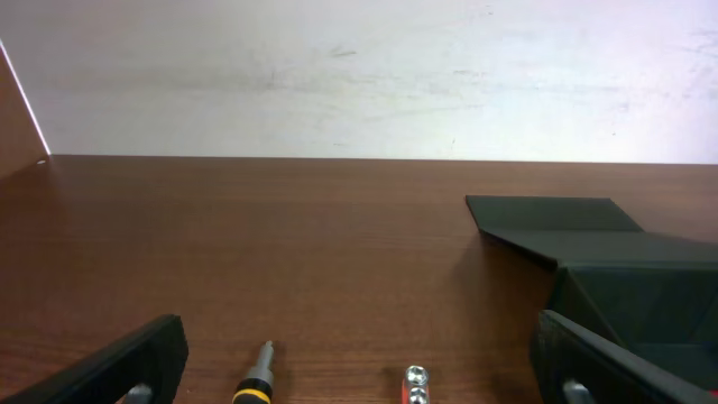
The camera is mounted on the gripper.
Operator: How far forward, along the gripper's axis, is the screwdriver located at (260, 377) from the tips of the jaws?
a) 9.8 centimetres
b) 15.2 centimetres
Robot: a)
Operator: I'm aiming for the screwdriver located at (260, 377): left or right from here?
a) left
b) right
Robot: a)
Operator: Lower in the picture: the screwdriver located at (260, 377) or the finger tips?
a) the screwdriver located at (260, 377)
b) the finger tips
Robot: a)
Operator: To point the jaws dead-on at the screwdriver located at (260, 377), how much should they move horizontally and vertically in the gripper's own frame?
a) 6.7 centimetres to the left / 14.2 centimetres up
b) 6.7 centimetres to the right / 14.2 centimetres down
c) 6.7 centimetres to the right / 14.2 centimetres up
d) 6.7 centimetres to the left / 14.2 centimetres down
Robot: d)
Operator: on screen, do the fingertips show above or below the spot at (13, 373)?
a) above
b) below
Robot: a)
